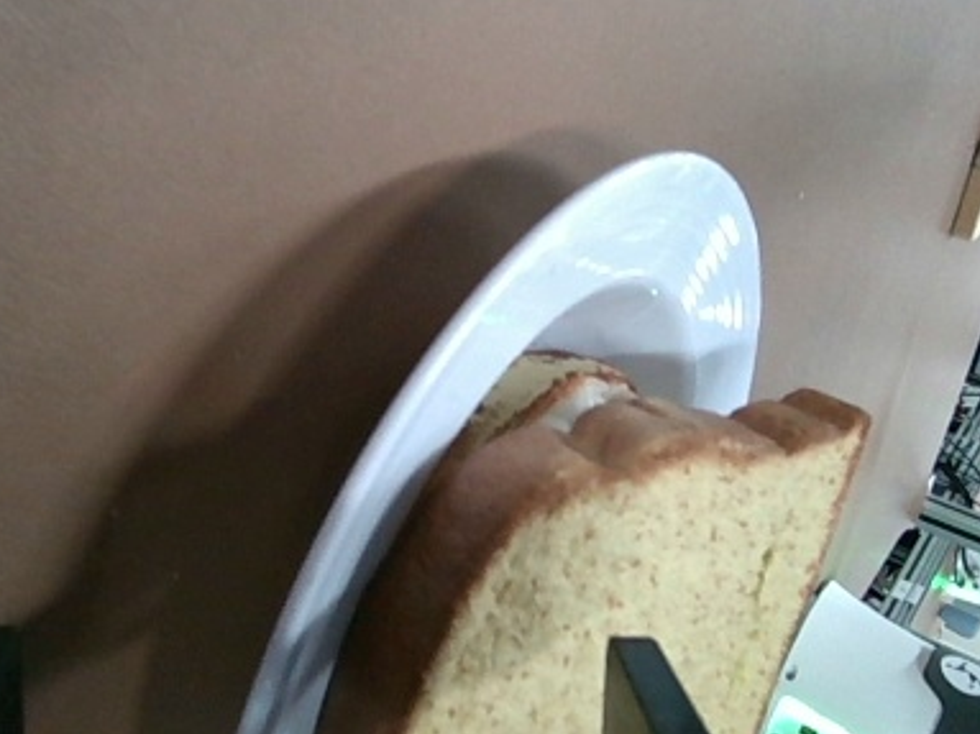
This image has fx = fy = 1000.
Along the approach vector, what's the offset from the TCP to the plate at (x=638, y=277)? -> 6.6 cm
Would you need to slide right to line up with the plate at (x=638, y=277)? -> yes
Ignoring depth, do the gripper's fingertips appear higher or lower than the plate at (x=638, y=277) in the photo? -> lower
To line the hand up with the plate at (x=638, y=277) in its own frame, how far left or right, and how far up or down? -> right: 6.9 cm, then up: 6.5 cm
